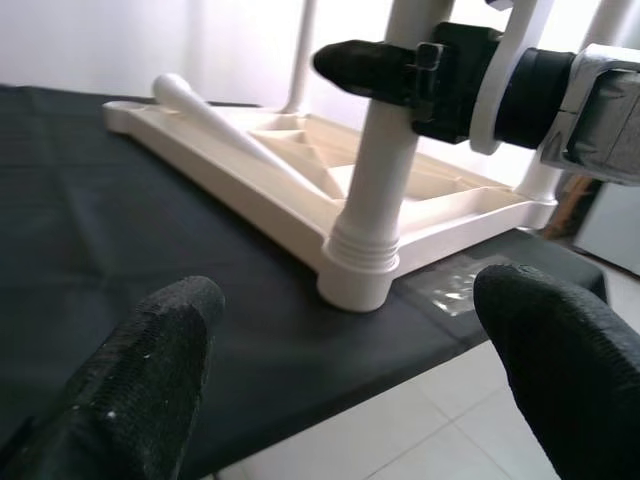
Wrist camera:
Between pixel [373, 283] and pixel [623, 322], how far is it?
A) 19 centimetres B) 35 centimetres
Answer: A
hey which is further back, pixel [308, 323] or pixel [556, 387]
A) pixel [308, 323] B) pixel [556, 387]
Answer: A
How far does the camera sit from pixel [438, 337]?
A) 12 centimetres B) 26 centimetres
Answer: B
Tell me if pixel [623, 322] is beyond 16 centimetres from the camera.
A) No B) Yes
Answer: A
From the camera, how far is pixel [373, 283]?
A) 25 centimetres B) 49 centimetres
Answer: A
